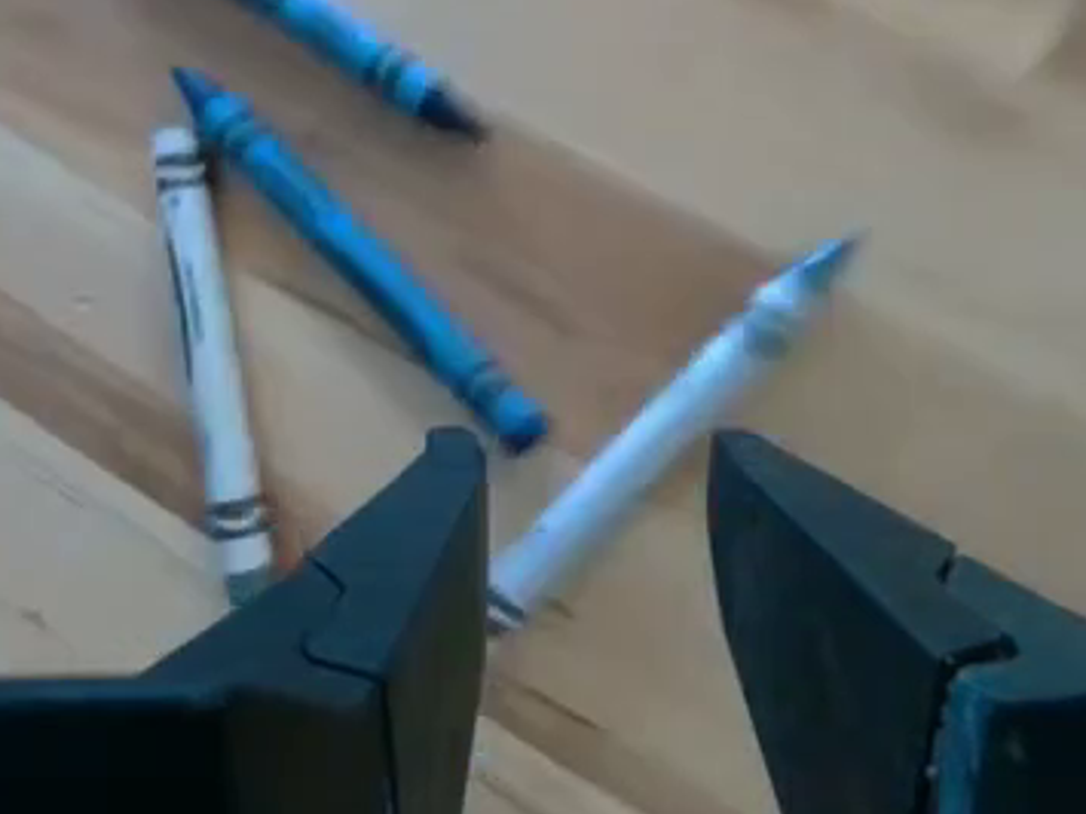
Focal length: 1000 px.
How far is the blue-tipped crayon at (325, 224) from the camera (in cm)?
17.8
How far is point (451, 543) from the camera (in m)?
0.077
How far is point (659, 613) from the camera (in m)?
0.158
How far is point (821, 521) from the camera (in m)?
0.080
